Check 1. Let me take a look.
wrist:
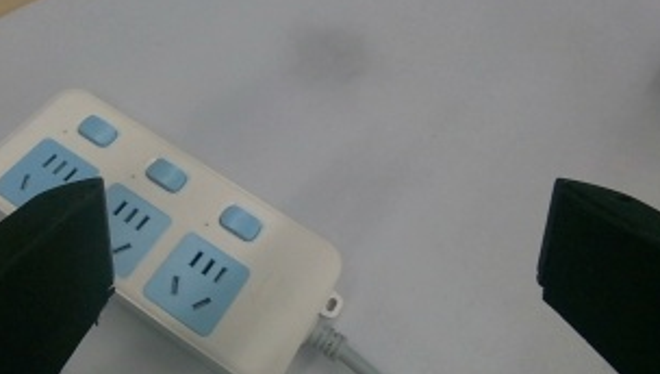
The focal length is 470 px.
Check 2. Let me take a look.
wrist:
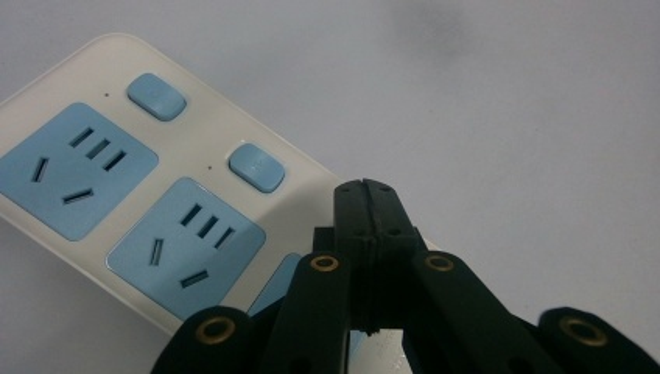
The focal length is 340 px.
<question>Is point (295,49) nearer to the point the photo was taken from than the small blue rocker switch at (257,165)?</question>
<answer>No.</answer>
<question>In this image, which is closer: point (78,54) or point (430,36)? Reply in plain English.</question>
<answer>point (78,54)</answer>
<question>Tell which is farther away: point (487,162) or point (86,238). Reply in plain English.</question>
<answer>Point (487,162) sits farther back.</answer>
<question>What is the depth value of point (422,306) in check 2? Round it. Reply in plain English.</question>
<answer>I'd estimate 7 centimeters.</answer>
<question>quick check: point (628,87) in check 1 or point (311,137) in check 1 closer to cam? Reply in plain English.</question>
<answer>Point (311,137) in check 1 is closer to the camera.</answer>
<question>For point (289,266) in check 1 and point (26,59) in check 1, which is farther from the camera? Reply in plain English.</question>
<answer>point (26,59) in check 1</answer>
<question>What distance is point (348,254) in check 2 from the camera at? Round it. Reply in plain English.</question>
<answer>Close to 8 centimeters.</answer>
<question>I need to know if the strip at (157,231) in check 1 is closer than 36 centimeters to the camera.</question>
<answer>Yes.</answer>
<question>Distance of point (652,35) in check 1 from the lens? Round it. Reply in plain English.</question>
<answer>I'd say 39 centimeters.</answer>
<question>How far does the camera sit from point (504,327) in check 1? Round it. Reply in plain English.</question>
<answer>The camera is 25 centimeters from point (504,327) in check 1.</answer>
